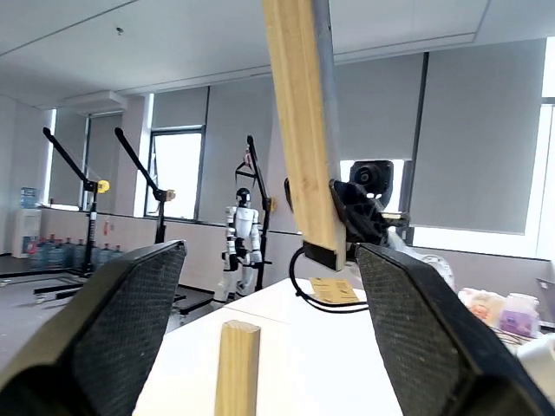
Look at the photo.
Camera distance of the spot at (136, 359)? about 0.071 metres
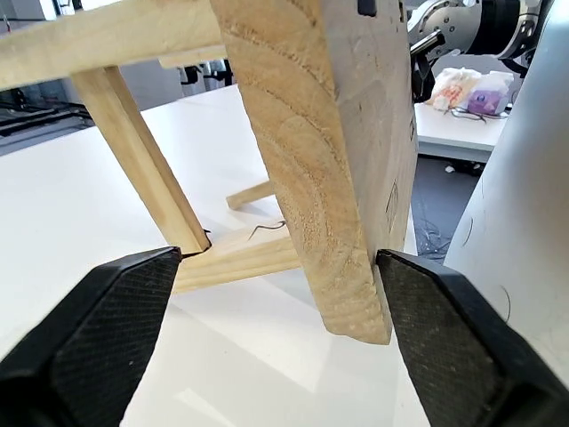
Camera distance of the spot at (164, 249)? about 0.091 metres
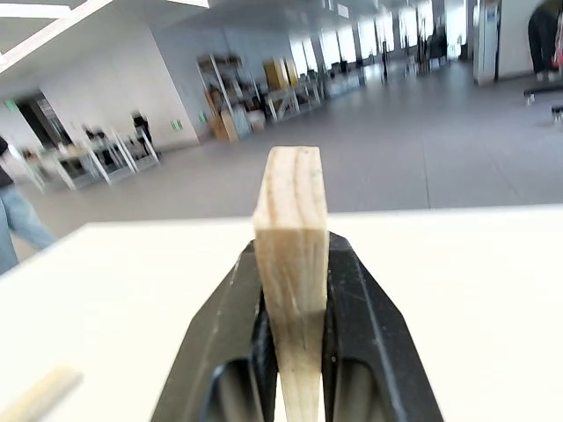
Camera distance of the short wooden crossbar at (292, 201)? about 0.060 metres
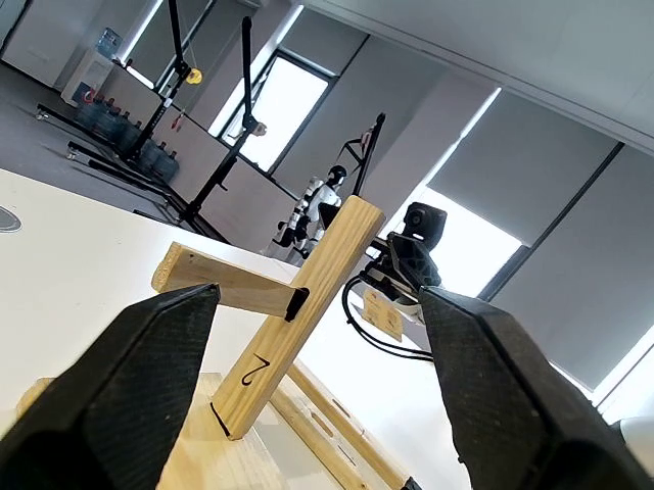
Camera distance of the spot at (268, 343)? about 0.237 metres
